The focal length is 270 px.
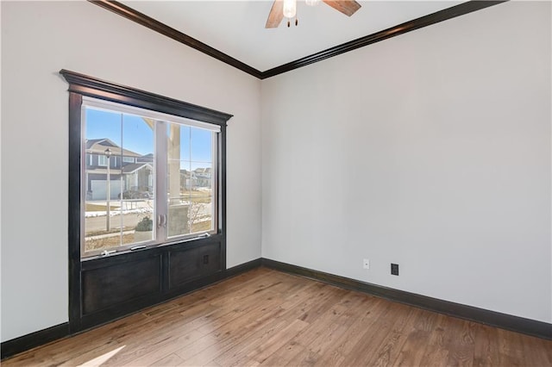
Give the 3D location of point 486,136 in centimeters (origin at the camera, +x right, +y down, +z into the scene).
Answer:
(194, -43, 247)

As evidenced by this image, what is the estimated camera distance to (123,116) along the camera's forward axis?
268 cm

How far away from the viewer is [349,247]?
3.29 meters

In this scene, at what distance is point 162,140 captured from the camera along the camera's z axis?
9.82ft

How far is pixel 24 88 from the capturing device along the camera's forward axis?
2059 mm

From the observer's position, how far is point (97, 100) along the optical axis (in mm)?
2439

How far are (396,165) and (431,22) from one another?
1.47 metres

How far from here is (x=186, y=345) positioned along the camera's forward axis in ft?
7.10

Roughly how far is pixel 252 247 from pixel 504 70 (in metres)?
3.53

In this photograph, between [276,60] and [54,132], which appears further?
[276,60]

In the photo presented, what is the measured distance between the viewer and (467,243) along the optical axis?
2.55 meters

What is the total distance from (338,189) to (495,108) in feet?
5.62

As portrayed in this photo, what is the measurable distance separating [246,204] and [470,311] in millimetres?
2842

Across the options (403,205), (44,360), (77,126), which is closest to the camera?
(44,360)

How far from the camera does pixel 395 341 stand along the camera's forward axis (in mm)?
2209

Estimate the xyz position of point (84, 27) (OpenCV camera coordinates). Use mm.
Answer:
(-1689, -1376, 2371)

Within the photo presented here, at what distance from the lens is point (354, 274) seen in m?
3.25

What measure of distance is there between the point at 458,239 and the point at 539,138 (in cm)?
108

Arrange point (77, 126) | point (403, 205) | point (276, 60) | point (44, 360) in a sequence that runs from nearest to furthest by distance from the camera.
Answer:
point (44, 360)
point (77, 126)
point (403, 205)
point (276, 60)

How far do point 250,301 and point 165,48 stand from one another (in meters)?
2.95

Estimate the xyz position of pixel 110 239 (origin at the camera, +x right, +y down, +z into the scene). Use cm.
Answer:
(-160, 54, 260)

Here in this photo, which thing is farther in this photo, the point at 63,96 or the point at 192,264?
the point at 192,264
